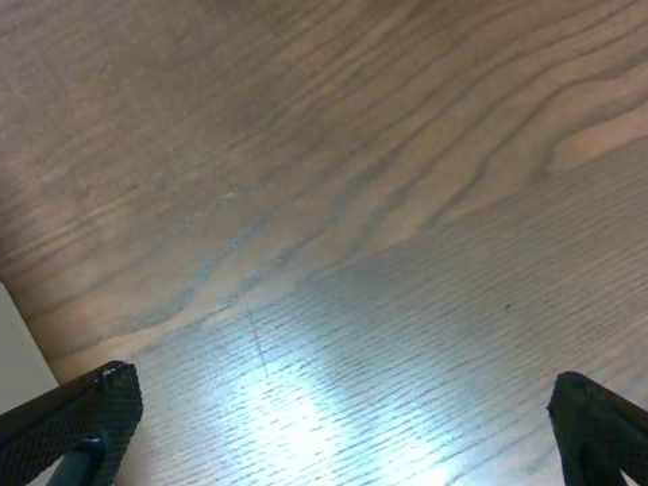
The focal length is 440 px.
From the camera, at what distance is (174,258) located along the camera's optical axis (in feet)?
0.855

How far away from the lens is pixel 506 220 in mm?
251

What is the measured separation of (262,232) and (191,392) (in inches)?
4.38

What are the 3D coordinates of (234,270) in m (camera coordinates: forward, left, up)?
(0.261, 0.053, -0.016)

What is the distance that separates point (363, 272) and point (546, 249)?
109 millimetres

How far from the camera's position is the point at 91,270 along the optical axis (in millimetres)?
263

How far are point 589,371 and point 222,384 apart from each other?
23.0cm

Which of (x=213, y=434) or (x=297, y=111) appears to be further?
(x=213, y=434)

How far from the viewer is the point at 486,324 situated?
0.263 m

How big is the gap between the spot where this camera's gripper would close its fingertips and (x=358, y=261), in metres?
0.165

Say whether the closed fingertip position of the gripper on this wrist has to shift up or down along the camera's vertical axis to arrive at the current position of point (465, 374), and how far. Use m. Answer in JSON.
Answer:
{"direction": "down", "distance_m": 0.047}

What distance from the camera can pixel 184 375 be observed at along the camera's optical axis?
0.900 ft

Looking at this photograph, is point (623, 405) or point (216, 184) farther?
point (216, 184)

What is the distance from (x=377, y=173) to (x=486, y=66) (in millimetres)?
83

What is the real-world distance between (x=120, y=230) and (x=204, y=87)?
0.313 feet

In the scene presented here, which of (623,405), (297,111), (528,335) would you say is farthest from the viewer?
(528,335)

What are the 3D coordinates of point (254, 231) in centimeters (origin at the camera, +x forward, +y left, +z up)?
(25.6, 4.0, 0.7)

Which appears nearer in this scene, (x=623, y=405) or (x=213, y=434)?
(x=623, y=405)

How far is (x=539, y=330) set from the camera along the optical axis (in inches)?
10.33

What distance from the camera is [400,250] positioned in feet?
0.839

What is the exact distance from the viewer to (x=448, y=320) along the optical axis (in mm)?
263

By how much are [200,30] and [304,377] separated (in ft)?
0.682

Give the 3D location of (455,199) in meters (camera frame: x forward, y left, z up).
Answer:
(0.250, -0.076, 0.025)

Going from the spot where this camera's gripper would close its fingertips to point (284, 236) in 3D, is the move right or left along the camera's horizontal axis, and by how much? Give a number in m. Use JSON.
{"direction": "left", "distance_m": 0.027}

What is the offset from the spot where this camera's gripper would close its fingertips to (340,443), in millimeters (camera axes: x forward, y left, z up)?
(185, -7, -94)

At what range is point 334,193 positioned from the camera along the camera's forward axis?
25.1cm

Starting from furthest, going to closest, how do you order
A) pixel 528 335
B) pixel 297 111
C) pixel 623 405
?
pixel 528 335, pixel 297 111, pixel 623 405
